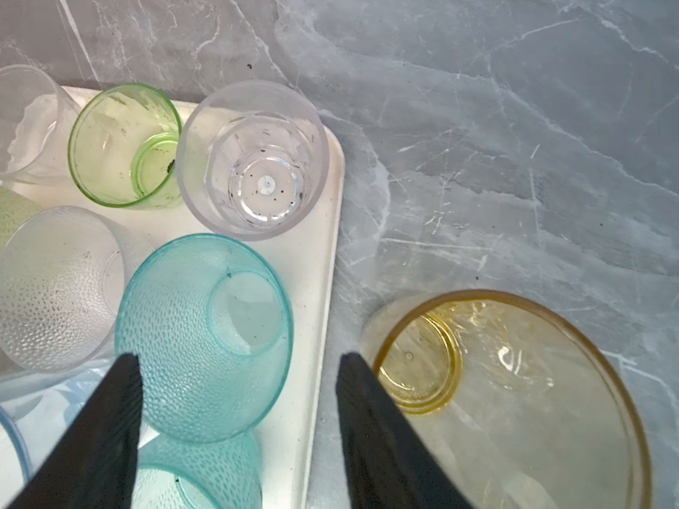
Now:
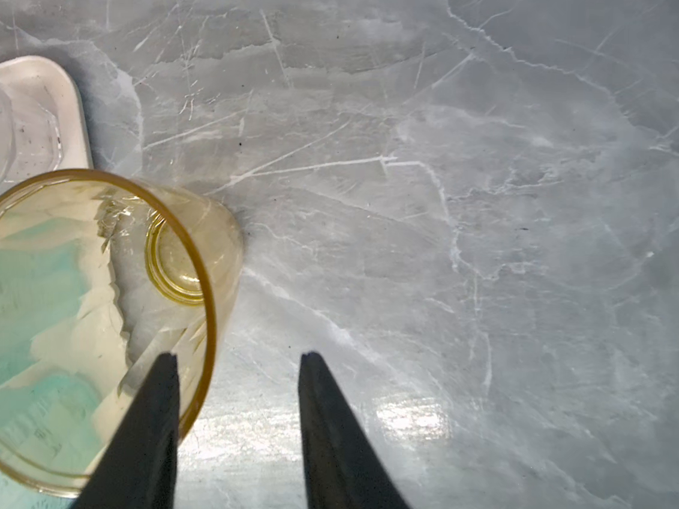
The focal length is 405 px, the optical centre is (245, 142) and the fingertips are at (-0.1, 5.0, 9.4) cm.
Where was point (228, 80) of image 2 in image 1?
[480, 215]
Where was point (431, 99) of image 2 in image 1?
out of view
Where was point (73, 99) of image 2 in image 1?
[340, 172]
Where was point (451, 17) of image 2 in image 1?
out of view
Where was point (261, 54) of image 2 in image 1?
[520, 207]
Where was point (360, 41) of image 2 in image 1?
[623, 238]
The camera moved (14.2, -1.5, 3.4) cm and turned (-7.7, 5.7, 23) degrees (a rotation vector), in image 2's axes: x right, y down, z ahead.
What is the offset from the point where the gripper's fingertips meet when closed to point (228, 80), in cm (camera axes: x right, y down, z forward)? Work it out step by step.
In image 1: (480, 215)
Lens distortion: small
With the camera's turn undone = (480, 215) rotated by (7.7, -5.7, -23) degrees = (428, 74)
Shift in x = 428 - 228 = 200 px
Pixels from centre = 428 - 245 = 183 px
Depth = (focal length · move right - pixels from centre · move ahead) / shift = (405 · 14.2 - 183 · 3.4) / 200 = (5751 - 622.2) / 200 = 5128.8 / 200 = 25.6 cm
Right of the camera ≈ -1.1 cm
Down from the camera ≈ -3.7 cm
Offset = (right, down, depth) - fingertips = (-1.1, -3.7, 25.6) - (-0.1, 5.0, 9.4) = (-1.0, -8.7, 16.2) cm
Between the fingers? no
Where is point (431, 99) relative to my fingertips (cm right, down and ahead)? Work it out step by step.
In image 1: out of view, so can't triangulate
Depth by eye ≈ 23.9 cm
Right of the camera = (x - centre x) · depth / focal length = (431 - 245) · 23.9 / 405 = 11.0 cm
Down from the camera = (y - centre y) · depth / focal length = (99 - 142) · 23.9 / 405 = -2.5 cm
Offset = (right, down, depth) - fingertips = (11.0, -2.5, 23.9) - (-0.1, 5.0, 9.4) = (11.1, -7.5, 14.5) cm
Between the fingers? no
